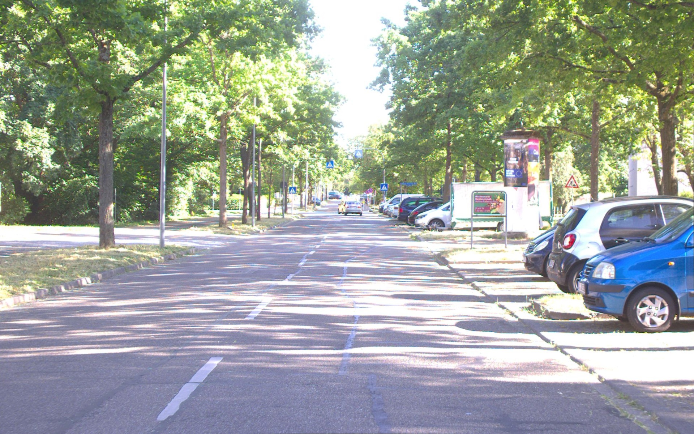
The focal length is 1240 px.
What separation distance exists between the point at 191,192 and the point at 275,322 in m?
64.8

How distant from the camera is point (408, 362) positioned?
38.2ft

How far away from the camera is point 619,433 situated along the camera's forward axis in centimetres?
816

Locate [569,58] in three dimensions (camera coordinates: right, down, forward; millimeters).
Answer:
(6525, -4451, 36022)

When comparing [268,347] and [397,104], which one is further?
[397,104]

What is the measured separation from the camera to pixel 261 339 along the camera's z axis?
13.3m

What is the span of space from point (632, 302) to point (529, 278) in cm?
1087

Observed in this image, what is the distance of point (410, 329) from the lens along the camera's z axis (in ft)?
47.9

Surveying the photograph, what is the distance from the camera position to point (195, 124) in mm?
57998

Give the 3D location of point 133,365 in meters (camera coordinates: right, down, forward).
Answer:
(-1.98, 1.42, 11.59)

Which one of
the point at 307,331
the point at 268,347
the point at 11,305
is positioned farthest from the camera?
the point at 11,305

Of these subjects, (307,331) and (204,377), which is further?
(307,331)

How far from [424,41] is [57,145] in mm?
20199

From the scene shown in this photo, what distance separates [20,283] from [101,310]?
16.8 ft

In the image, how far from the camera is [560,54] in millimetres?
35937

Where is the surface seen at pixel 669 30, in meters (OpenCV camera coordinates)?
(8.26, -4.59, 31.51)

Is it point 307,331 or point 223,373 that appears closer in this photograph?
point 223,373

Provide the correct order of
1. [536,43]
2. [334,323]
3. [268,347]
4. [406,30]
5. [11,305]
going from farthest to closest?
[406,30], [536,43], [11,305], [334,323], [268,347]

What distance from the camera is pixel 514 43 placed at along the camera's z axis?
35575 millimetres

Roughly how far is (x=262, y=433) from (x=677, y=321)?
736 centimetres

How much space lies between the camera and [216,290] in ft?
69.8

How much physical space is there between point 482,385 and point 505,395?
525 millimetres

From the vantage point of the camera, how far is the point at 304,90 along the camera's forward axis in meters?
60.7
